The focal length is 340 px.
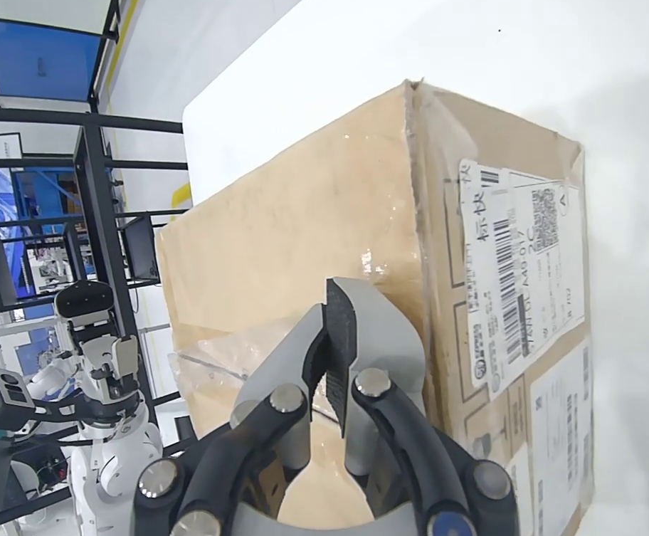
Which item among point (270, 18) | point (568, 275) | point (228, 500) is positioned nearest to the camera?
point (228, 500)

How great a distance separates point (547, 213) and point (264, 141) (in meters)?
0.392

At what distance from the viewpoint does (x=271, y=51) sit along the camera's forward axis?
1.413 ft

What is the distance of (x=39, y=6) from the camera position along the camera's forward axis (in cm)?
240.6

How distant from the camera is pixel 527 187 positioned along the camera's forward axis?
0.151 metres

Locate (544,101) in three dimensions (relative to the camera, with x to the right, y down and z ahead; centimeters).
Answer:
(13.2, -9.9, 20.5)

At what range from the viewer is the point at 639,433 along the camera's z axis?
0.604 feet

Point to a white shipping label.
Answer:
(513, 265)

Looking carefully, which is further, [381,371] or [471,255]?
[471,255]

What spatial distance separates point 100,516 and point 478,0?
2.188 feet

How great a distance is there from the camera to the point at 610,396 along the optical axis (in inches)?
7.69

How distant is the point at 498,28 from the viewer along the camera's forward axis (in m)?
0.219

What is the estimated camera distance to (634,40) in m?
0.165

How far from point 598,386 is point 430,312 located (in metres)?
0.167

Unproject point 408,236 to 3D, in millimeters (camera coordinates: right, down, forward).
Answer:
(28, -9, 120)

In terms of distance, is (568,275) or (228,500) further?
(568,275)

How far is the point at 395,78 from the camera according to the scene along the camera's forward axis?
29.3cm
